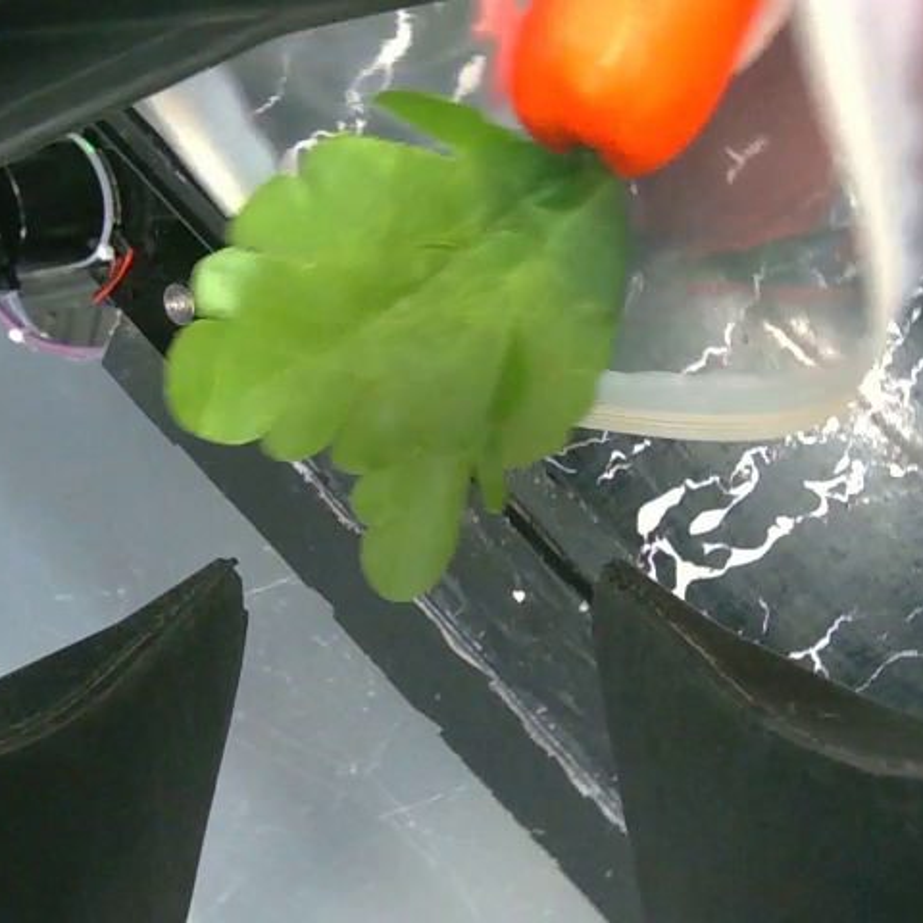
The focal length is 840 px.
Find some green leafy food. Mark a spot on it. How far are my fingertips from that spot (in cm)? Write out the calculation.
Where the fingertips would meet: at (415, 577), depth ≈ 14.9 cm
Green leafy food: at (393, 345), depth ≈ 15.0 cm
Forward = object depth − fingertip depth = 15.0 − 14.9 = 0.1 cm
Right of the fingertips ≈ -0.4 cm
Down from the fingertips ≈ -4.1 cm
Distance = √(forward² + right² + down²) = √(0.1² + (-0.4)² + (-4.1)²) = 4.1 cm
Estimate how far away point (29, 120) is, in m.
0.098
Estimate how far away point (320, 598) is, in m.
0.430
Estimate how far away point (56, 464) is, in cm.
51.3
